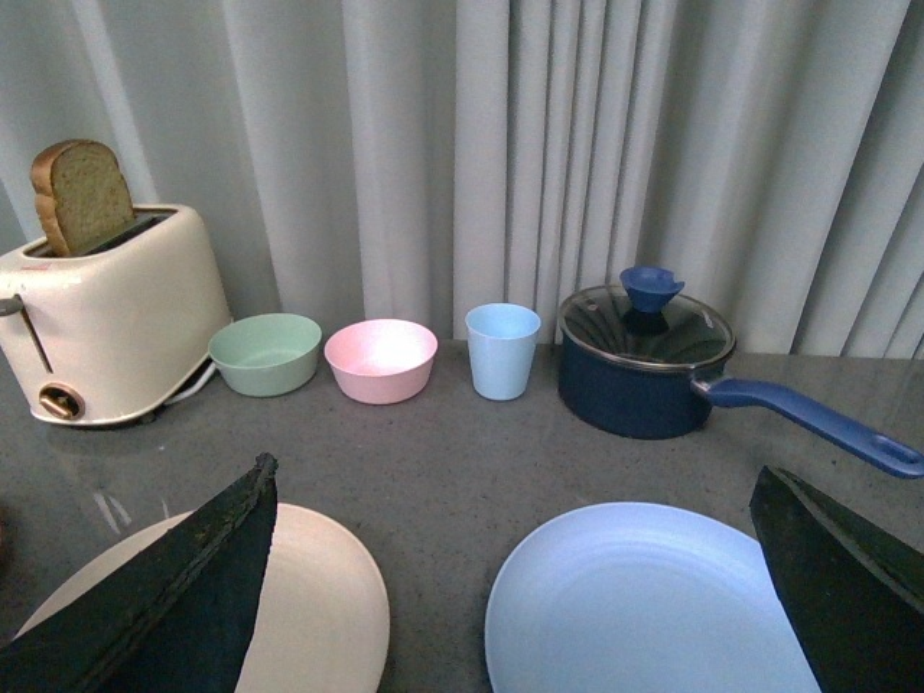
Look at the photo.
[INFO] TCP correction for the cream plate located at [319, 641]: 96 mm left; 258 mm down
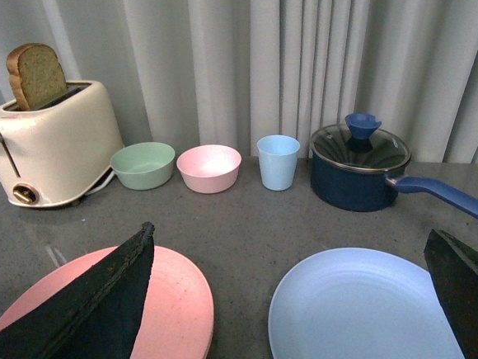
[INFO] TCP correction for the light blue plate located at [355, 303]: 105 mm right; 265 mm down
